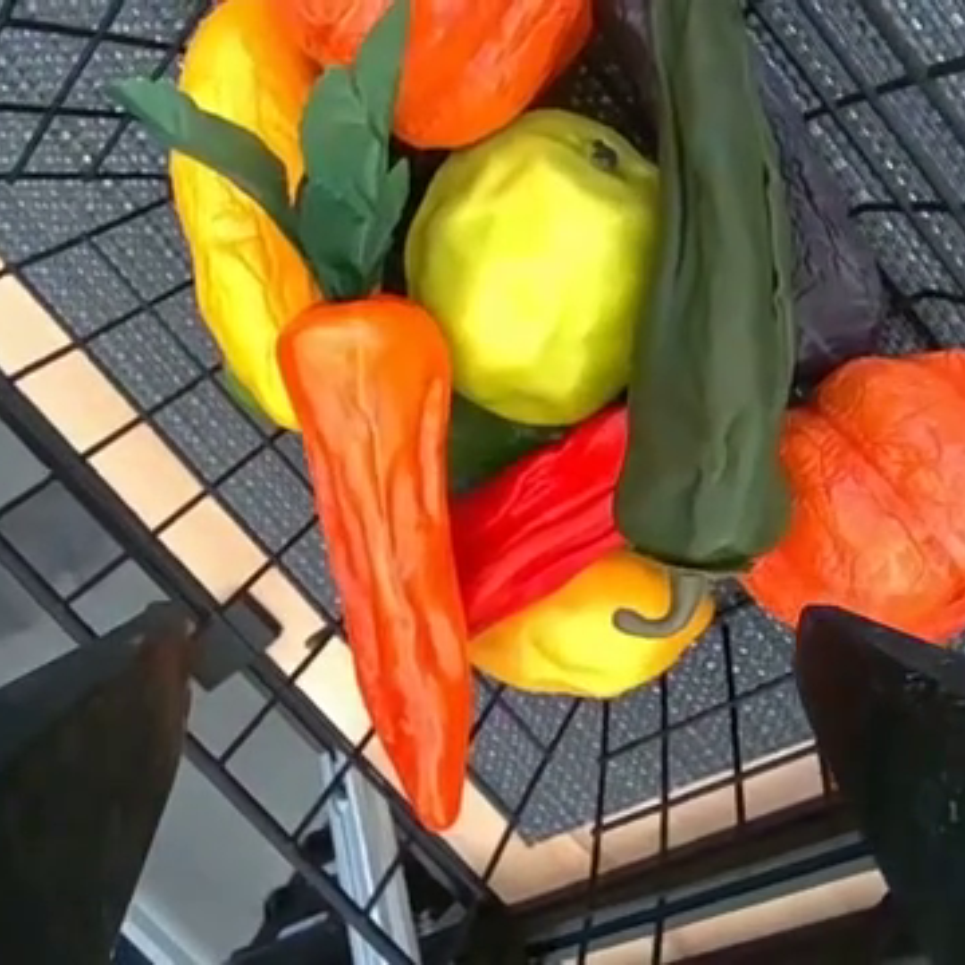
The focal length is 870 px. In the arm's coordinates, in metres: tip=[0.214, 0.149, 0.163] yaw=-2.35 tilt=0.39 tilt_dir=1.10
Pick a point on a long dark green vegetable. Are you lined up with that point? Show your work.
Long dark green vegetable: at (703, 494)
Where the gripper would land: (630, 395)
Gap right in the image ≈ 0.018 m
Gap up in the image ≈ -0.013 m
Image right, in the arm's axes = (cos(yaw), sin(yaw)) = (cos(-2.35), sin(-2.35)) = (-0.703, -0.711)
Image up, in the arm's axes = (-sin(yaw), cos(yaw)) = (0.711, -0.703)
Move = gap right * image right + gap up * image up = 0.018 * (-0.703, -0.711) + (-0.013) * (0.711, -0.703) = (-0.022, -0.004) m
Goal = tip + move = (0.214, 0.149) + (-0.022, -0.004) = (0.192, 0.145) m
Distance to move = sqrt((-0.022)^2 + (-0.004)^2) = 0.022 m
Lined up (within 0.02 m)? 0.022 >= 0.02, so no
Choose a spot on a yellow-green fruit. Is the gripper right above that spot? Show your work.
Yellow-green fruit: at (534, 223)
Where the gripper would land: (630, 395)
Gap right in the image ≈ -0.027 m
Gap up in the image ≈ 0.031 m
Image right, in the arm's axes = (cos(yaw), sin(yaw)) = (cos(-2.35), sin(-2.35)) = (-0.703, -0.711)
Image up, in the arm's axes = (-sin(yaw), cos(yaw)) = (0.711, -0.703)
Move = gap right * image right + gap up * image up = -0.027 * (-0.703, -0.711) + 0.031 * (0.711, -0.703) = (0.041, -0.003) m
Goal = tip + move = (0.214, 0.149) + (0.041, -0.003) = (0.255, 0.146) m
Distance to move = sqrt(0.041^2 + (-0.003)^2) = 0.041 m
Lined up (within 0.02 m)? 0.041 >= 0.02, so no
